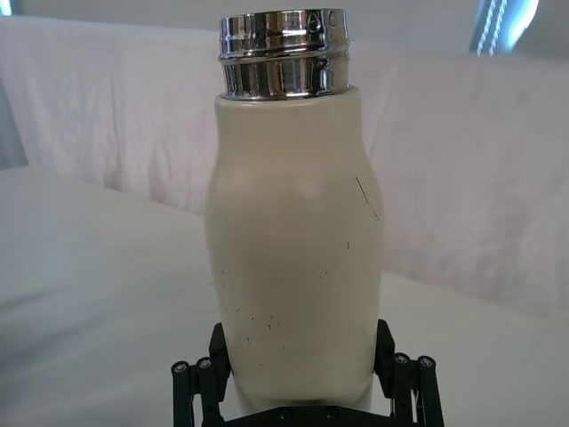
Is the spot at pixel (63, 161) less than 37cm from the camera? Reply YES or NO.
NO
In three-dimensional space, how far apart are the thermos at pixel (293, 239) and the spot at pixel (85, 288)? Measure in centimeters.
I get 40.2cm.
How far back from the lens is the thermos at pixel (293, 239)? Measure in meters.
I'd say 0.112m.
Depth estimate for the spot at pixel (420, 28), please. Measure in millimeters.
About 630mm.
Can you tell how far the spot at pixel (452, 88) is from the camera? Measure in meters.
Estimated at 0.466m.
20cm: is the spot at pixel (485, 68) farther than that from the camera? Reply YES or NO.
YES
